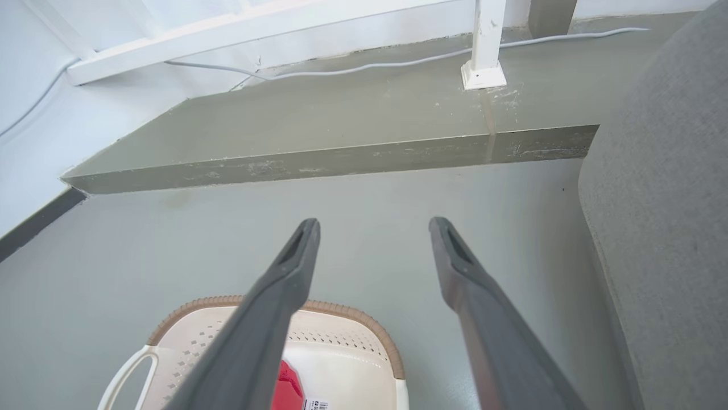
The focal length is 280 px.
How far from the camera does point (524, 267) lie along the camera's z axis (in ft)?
1.248

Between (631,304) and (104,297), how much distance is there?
798mm

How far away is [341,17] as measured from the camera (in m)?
0.433

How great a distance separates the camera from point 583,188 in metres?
0.306

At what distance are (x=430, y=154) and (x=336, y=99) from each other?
0.240 m

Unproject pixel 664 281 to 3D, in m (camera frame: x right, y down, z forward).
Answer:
(0.213, 0.054, 0.186)

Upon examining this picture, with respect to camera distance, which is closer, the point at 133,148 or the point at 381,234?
the point at 381,234

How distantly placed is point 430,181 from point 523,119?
0.570ft

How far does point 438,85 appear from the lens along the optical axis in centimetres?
53.3

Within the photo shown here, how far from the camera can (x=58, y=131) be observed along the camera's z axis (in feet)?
2.022

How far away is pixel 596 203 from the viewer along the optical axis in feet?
0.904

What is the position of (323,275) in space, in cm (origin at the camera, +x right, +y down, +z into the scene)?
(-6.4, 11.4, 44.4)

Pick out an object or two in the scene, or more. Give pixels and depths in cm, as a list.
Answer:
- white post (483, 69): 49.0 cm
- grey sofa (665, 227): 18.7 cm
- basket (342, 329): 29.9 cm

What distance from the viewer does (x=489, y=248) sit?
0.407 m

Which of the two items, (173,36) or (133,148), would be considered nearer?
(173,36)

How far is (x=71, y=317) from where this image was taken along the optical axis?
515 mm

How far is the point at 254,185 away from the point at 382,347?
462 millimetres

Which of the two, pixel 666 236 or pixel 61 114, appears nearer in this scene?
pixel 666 236
